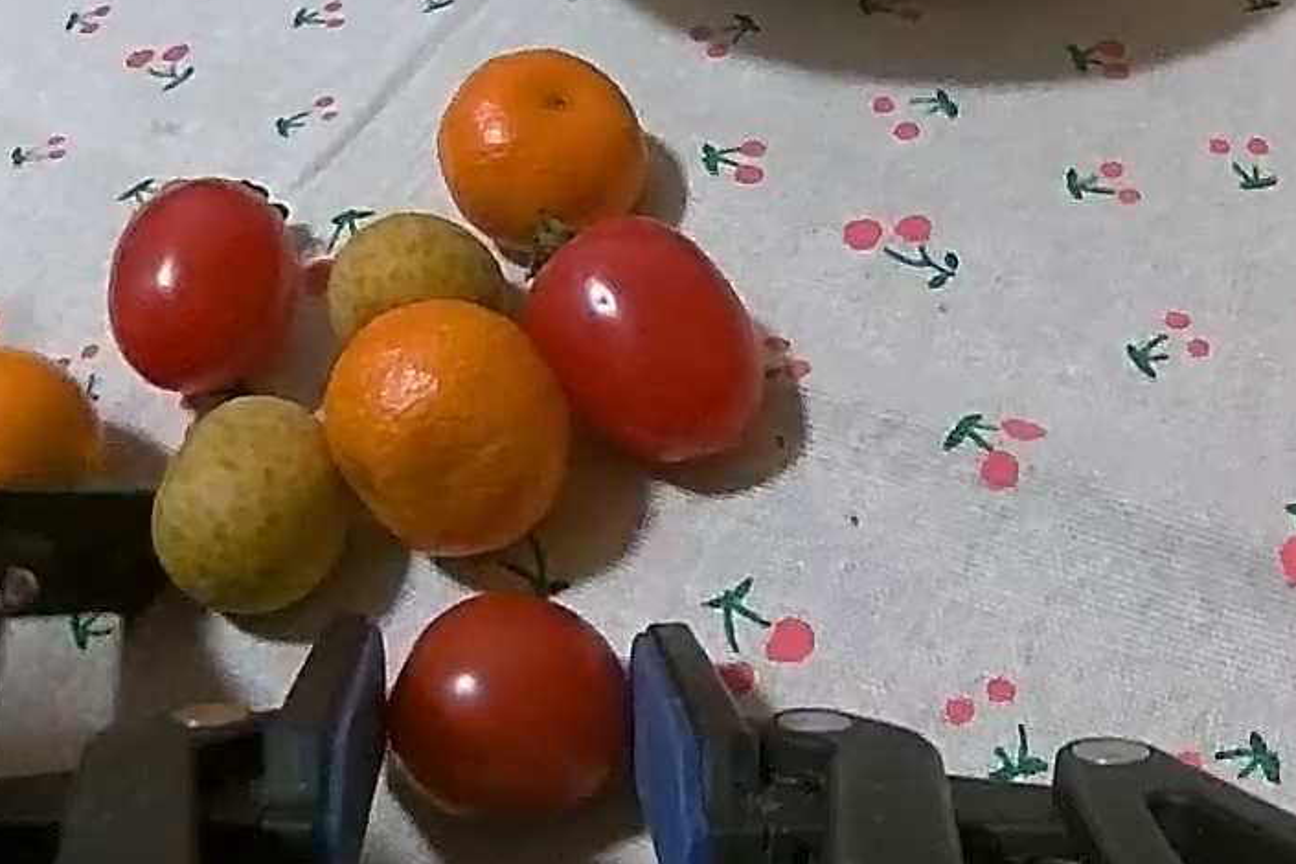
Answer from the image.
Operator: Seen in the photo, is the red tomato at (657, 357) positioned left or right of the tan round fruit at (249, 506)?
Robot: Right
Operator: Is the red tomato at (657, 357) too wide for the robot's fingers, which open to 5 cm?
Robot: No
Operator: Would the gripper, opening to 1 cm, be too small for the tan round fruit at (249, 506)?
Robot: Yes
Operator: The tan round fruit at (249, 506) is the goal: which vertical direction on screen gets the red tomato at (657, 357) there?
Robot: Down
